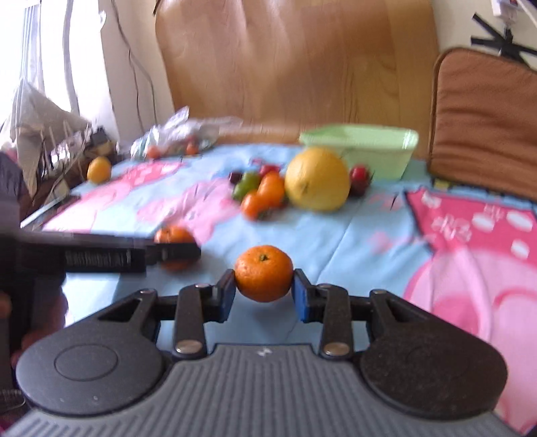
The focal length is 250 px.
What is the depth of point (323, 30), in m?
0.389
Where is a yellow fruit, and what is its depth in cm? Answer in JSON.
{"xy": [318, 182], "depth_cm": 22.5}
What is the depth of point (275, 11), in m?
0.417
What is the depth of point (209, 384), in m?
0.044
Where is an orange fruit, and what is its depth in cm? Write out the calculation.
Location: (263, 270)
Endpoints: (235, 277), (293, 270)
Span in pixels = √((293 - 235)² + (277 - 270)²) = 58 px
Actual span ≈ 3.2 cm
Depth = focal length · actual span / span in pixels = 250 · 3.2 / 58 = 13.8 cm
